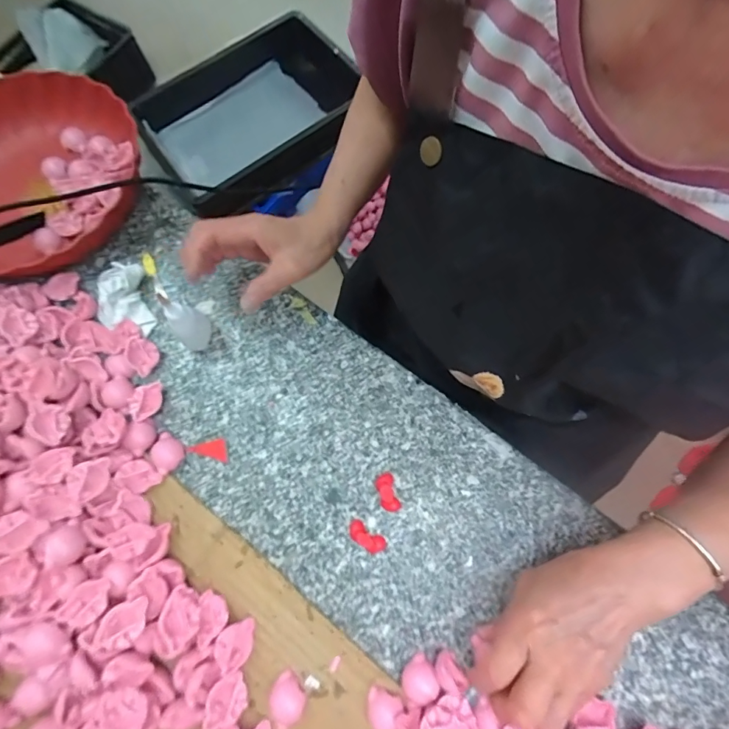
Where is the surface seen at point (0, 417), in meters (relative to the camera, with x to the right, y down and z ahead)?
(-0.303, 0.044, 0.346)

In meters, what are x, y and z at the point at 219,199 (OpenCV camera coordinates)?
(-0.385, -0.435, 1.099)

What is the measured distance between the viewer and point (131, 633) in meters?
0.30

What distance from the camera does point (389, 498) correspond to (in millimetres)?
354

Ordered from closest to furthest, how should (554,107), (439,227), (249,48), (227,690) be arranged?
(554,107)
(439,227)
(227,690)
(249,48)

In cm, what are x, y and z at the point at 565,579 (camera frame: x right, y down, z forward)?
(14.4, 15.3, 29.6)

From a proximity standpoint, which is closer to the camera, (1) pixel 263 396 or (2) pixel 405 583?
(2) pixel 405 583

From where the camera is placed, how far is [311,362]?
1.322 ft

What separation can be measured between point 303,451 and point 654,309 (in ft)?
0.94

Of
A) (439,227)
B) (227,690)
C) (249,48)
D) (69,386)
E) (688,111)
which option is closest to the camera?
(688,111)

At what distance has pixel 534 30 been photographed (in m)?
0.19

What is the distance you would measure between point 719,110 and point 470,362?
18.5 cm

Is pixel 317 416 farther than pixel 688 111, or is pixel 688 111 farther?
pixel 317 416

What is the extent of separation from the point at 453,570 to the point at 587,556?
0.10 meters

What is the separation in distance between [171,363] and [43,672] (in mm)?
254

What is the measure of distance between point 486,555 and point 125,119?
0.57 meters

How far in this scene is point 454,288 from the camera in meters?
0.28

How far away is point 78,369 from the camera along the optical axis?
39.0 centimetres

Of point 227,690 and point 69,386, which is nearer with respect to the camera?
point 227,690

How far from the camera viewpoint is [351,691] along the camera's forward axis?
1.046ft

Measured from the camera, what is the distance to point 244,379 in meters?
0.40

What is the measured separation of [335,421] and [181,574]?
0.17 m

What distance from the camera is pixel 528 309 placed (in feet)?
0.86
